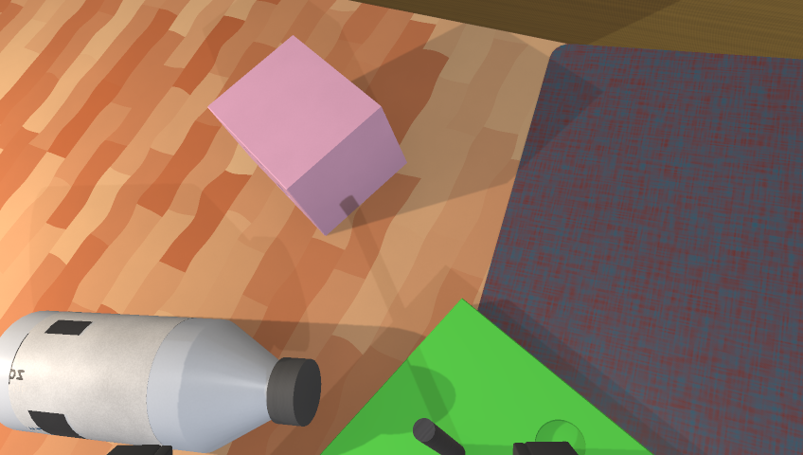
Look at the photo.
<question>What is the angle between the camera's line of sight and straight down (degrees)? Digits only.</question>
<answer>31</answer>
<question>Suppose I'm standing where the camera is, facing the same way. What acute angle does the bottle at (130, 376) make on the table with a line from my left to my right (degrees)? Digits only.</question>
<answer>8</answer>
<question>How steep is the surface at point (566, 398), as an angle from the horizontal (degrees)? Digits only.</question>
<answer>0</answer>
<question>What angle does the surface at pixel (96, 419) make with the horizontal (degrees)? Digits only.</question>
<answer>50</answer>
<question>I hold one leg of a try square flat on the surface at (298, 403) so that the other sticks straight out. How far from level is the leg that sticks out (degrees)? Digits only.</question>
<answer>0</answer>
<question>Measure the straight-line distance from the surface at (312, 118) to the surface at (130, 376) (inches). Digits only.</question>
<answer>6</answer>
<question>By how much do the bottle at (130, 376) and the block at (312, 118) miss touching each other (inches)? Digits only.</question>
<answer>3</answer>
